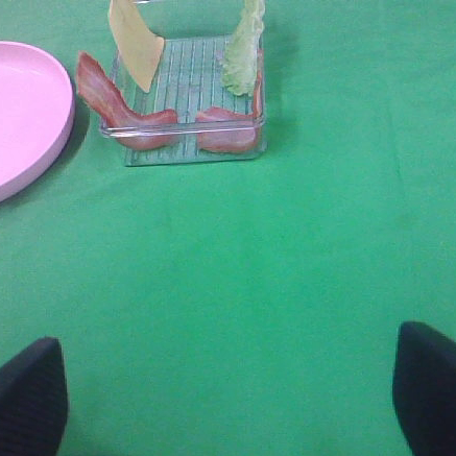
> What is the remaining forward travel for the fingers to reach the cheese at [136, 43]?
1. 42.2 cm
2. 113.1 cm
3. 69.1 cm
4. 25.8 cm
1
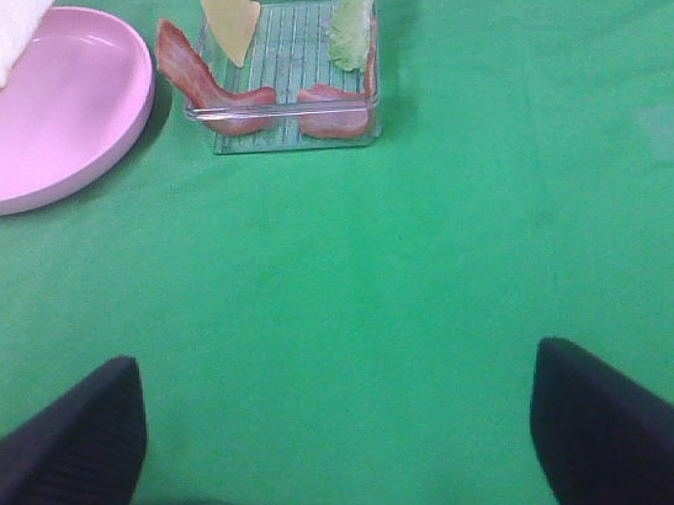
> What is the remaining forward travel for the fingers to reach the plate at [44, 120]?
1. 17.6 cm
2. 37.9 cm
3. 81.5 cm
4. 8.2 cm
2
